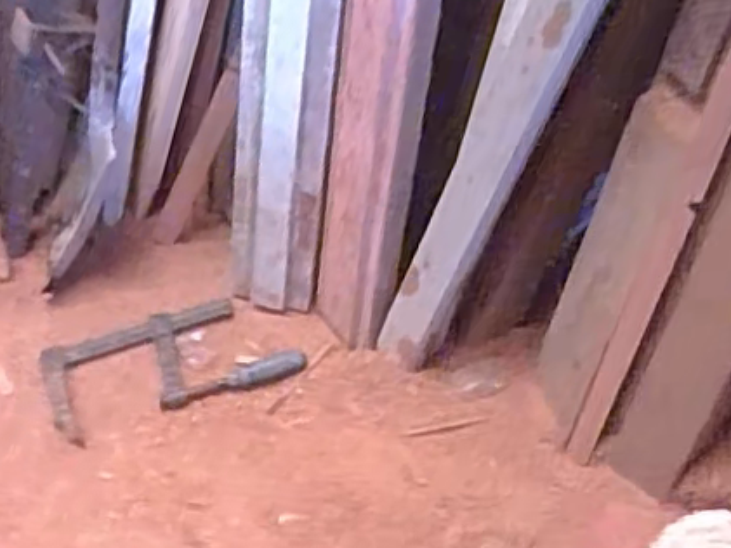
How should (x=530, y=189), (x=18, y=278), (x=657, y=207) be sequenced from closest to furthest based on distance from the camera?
(x=657, y=207)
(x=530, y=189)
(x=18, y=278)

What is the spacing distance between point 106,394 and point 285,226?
14.74 inches

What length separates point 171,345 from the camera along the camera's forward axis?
161.1 cm

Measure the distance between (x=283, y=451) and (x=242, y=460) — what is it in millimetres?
64

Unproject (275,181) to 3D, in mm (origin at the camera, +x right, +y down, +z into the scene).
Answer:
(-133, -137, 1507)

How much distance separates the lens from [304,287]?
158.2cm

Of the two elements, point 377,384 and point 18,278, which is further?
point 18,278

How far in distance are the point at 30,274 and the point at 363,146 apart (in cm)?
69.3

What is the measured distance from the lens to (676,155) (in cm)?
110.3

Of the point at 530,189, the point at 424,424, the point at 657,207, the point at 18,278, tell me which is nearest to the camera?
the point at 657,207

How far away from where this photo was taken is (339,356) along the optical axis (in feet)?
5.012

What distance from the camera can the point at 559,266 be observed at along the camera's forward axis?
140.1 cm

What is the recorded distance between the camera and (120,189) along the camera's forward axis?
1.747 meters

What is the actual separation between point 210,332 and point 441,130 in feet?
1.708

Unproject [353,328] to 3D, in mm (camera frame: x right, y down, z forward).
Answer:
(-19, 84, 1559)

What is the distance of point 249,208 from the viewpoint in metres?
1.466

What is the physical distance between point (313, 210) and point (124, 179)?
0.409m

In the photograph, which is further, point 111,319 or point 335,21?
point 111,319

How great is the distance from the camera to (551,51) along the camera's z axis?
112.0 cm

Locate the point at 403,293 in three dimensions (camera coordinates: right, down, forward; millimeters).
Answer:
(54, 28, 1448)

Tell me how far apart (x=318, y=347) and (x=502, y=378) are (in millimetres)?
295

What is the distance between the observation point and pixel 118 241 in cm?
180.3

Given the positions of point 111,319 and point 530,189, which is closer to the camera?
point 530,189
